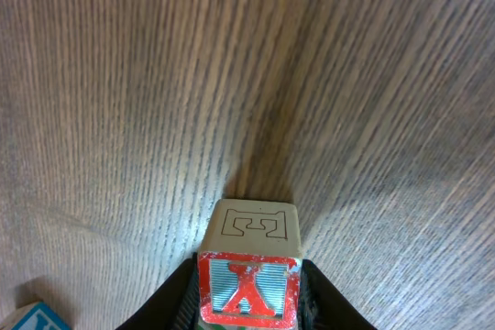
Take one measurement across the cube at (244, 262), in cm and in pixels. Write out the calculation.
Real size ≈ 2.9 cm
Edges: (198, 259), (300, 267)
Size in the image = √((300 − 198)² + (267 − 259)²) = 102 px
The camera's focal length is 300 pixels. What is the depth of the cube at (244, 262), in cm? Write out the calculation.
Distance from the camera = focal length × real size ÷ size in the image = 300 × 2.9 ÷ 102 = 8.5 cm
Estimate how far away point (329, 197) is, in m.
0.11
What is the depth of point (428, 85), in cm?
8.5
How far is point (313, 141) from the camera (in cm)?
10.0
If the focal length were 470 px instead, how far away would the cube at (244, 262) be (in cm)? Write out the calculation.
Distance from the camera = focal length × real size ÷ size in the image = 470 × 2.9 ÷ 102 = 13.4 cm
